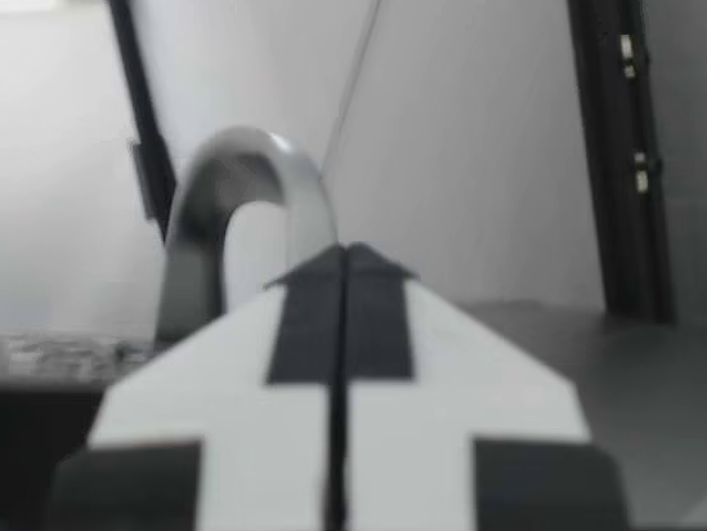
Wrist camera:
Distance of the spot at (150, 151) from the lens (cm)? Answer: I'd say 72.1 cm.
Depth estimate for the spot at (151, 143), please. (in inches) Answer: Around 28.3 in.
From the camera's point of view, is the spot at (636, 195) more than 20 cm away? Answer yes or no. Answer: yes
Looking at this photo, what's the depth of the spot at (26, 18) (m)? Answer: Maybe 0.726 m.
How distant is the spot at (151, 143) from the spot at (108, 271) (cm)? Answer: About 16.1 cm.
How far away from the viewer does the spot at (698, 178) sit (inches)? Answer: I'd estimate 12.4 in.
